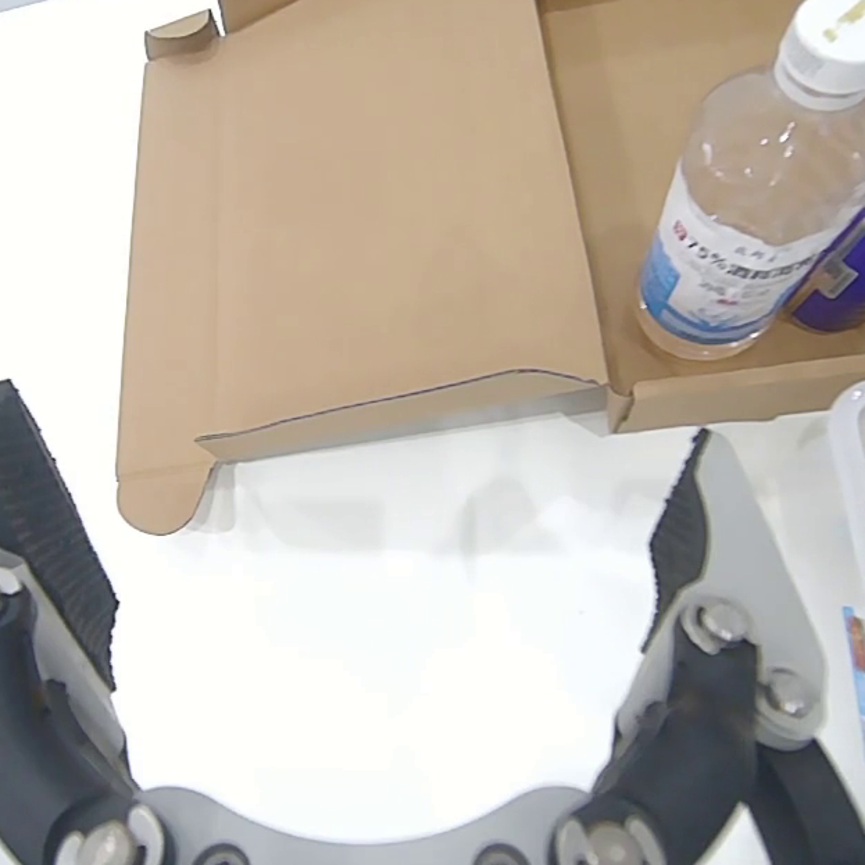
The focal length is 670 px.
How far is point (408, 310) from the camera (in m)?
0.338
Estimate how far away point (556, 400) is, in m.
0.341
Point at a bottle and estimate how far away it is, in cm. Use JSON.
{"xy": [786, 146], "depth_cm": 21.2}
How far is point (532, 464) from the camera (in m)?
0.348
